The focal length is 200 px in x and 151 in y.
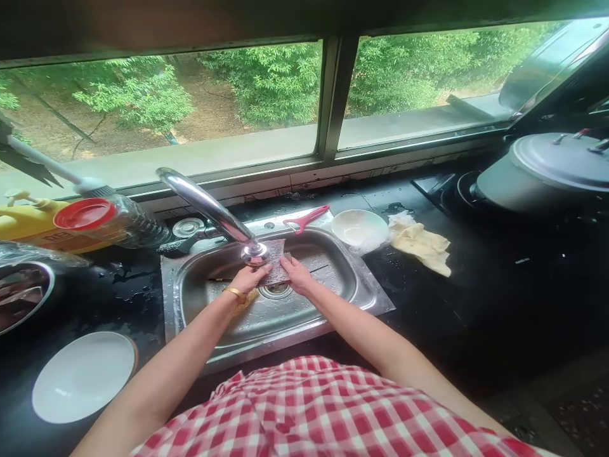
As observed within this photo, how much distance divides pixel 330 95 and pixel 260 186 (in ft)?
1.099

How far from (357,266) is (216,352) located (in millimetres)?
402

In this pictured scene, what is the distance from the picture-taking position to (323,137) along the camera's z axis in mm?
485

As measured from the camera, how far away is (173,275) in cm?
52.8

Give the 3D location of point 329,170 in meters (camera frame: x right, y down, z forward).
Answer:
(0.080, -0.239, 0.616)

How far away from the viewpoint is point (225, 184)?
1.825 feet

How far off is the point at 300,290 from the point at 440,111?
0.972 metres

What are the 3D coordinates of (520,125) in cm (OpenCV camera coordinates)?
(70.4, -44.4, 63.8)

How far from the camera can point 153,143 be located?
591.1 cm

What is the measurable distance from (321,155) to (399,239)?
14.71 inches

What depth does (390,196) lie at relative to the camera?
66.3 centimetres

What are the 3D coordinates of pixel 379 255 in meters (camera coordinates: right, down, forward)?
(0.205, 0.097, 0.541)

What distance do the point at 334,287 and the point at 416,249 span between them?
0.904 ft

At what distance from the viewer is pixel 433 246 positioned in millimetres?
532

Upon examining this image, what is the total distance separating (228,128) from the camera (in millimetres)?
6378

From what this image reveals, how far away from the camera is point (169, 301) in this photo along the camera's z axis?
19.30 inches

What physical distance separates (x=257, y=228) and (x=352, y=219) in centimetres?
27.9

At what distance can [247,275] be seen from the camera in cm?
41.3
